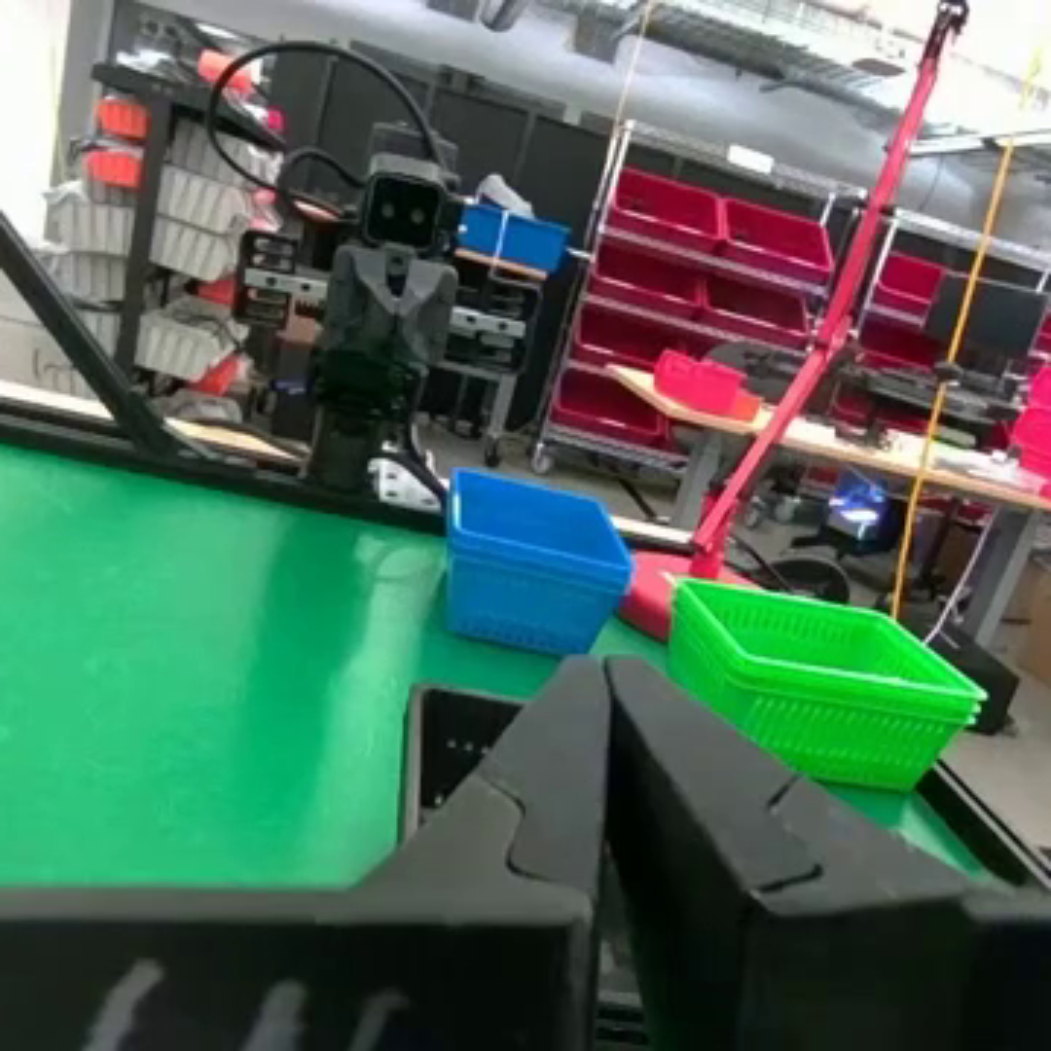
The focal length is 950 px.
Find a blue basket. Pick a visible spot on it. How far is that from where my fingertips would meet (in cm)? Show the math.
Where the fingertips would meet: pixel (598, 693), depth ≈ 10.9 cm
Blue basket: pixel (538, 553), depth ≈ 55.8 cm
Ahead = object depth - fingertip depth = 55.8 - 10.9 = 44.9 cm
Right of the fingertips ≈ 0.9 cm
Down from the fingertips ≈ -0.6 cm
Total distance = sqrt(ahead^2 + right^2 + down^2) = sqrt(44.9^2 + 0.9^2 + (-0.6)^2) = 44.9 cm
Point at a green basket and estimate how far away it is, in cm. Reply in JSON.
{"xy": [830, 684], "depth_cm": 48.9}
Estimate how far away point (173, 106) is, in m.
2.475
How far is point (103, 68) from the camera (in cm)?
239.5
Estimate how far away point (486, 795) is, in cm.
7.0
